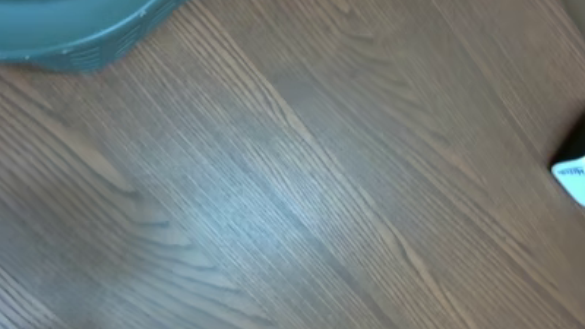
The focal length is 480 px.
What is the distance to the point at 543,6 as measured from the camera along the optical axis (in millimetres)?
595

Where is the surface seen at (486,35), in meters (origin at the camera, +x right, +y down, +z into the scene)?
(0.230, -0.152, 0.564)

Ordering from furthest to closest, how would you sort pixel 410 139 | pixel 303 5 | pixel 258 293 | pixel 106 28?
pixel 410 139 > pixel 303 5 > pixel 258 293 > pixel 106 28

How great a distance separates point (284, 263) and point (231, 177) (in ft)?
0.329

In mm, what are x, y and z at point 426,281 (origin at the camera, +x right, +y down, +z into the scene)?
(152, 133, 523)

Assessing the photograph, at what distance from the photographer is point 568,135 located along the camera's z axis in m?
0.601

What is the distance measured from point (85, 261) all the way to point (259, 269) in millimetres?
156

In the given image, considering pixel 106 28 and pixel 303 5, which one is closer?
pixel 106 28

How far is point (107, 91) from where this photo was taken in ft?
1.398

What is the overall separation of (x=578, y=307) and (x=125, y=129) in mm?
599

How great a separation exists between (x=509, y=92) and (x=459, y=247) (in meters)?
0.199

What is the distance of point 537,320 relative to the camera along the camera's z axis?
57.5 centimetres

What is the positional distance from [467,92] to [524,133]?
0.323ft

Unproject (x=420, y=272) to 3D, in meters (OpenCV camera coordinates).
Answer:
(0.144, 0.122, 0.520)

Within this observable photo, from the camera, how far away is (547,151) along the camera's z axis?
0.590 metres

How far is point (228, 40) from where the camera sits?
0.463 metres

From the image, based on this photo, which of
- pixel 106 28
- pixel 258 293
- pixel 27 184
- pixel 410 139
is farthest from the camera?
pixel 410 139

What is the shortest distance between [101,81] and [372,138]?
267 millimetres

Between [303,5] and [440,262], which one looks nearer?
[303,5]

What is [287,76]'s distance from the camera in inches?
18.92

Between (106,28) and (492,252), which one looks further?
(492,252)

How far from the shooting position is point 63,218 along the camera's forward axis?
410 millimetres

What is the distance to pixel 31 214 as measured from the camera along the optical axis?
402mm
